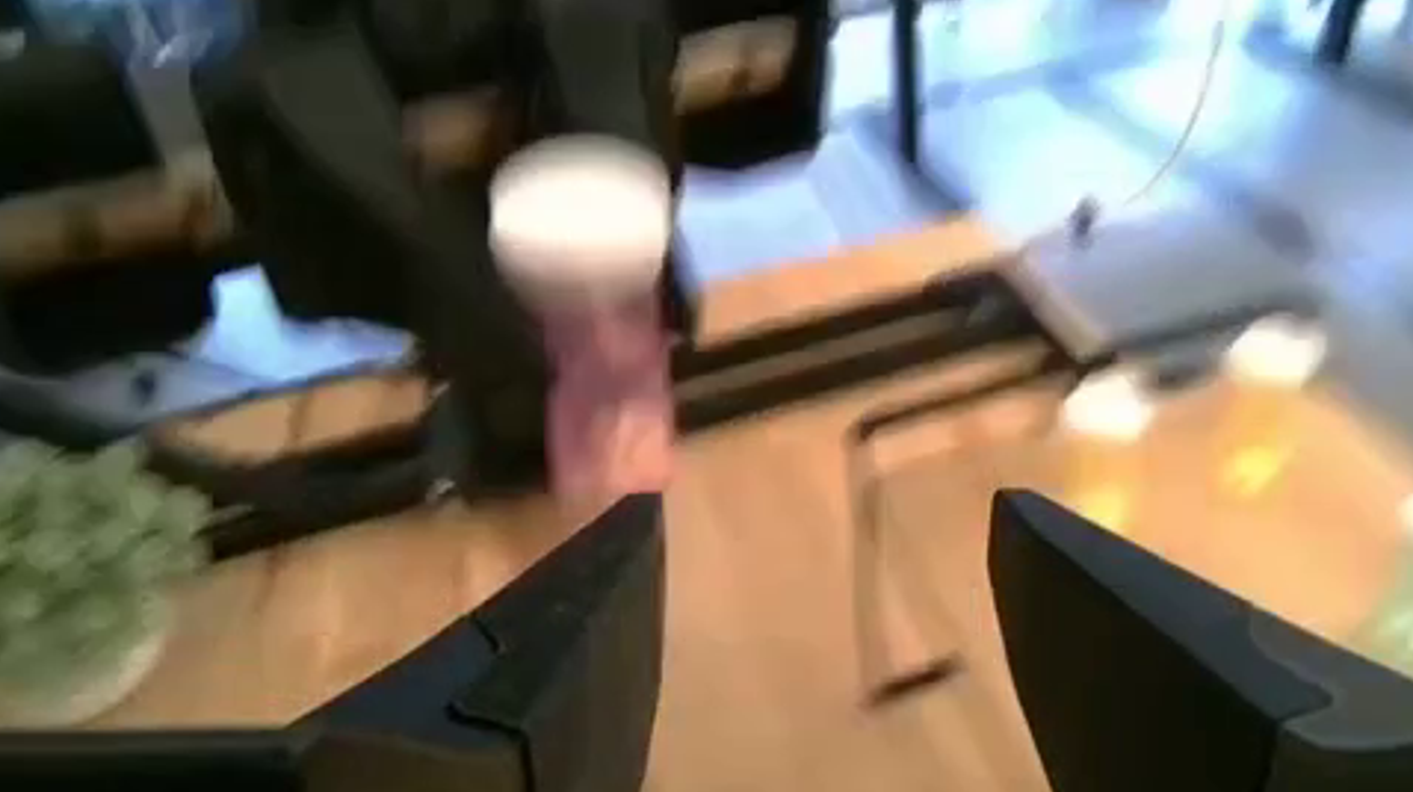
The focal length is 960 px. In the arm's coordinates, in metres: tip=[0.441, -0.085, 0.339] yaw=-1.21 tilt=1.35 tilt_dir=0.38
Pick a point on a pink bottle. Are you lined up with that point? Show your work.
Pink bottle: at (577, 264)
Going straight down, the gripper lands: below the picture
Gap right in the picture ≈ -0.037 m
Gap up in the picture ≈ 0.050 m
Picture right, in the arm's axes = (cos(yaw), sin(yaw)) = (cos(-1.21), sin(-1.21)) = (0.353, -0.936)
Picture up, in the arm's axes = (-sin(yaw), cos(yaw)) = (0.936, 0.353)
Move = gap right × picture right + gap up × picture up = -0.037 × (0.353, -0.936) + 0.050 × (0.936, 0.353) = (0.034, 0.052) m
Goal = tip + move = (0.441, -0.085) + (0.034, 0.052) = (0.475, -0.033) m
Length of the move = √(0.034² + 0.052²) = 0.062 m
Lined up (within 0.02 m)? 0.062 ≥ 0.02, so no
